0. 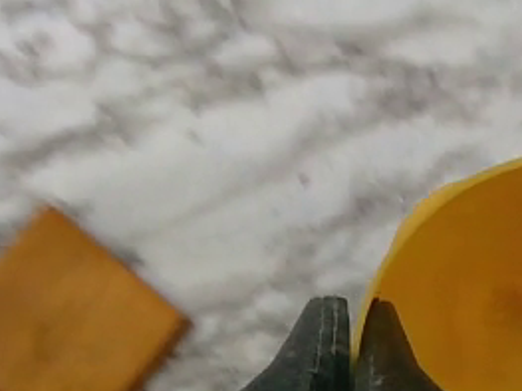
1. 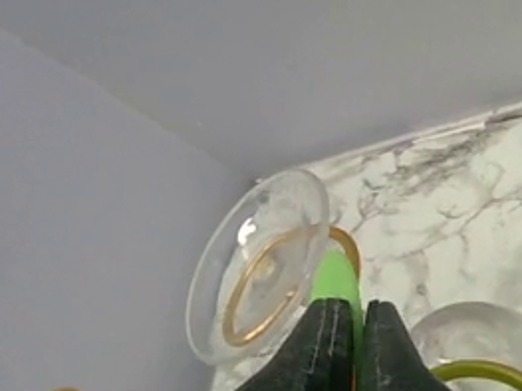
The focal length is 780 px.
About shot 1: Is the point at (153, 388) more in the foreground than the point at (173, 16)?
No.

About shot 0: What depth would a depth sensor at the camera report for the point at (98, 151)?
511 millimetres.

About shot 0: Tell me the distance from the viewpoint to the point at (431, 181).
430 millimetres, roughly.

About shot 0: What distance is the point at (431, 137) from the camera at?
440 millimetres.

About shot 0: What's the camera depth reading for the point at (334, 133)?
About 462 millimetres.

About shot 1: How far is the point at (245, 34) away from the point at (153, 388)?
Around 373 millimetres, point to point.

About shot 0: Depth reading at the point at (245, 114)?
Depth: 488 millimetres.

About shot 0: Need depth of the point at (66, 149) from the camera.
The camera is 520 millimetres from the point at (66, 149).

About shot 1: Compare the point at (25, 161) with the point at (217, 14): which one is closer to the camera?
The nearer one is the point at (217, 14).

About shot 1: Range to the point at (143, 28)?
Approximately 720 millimetres.

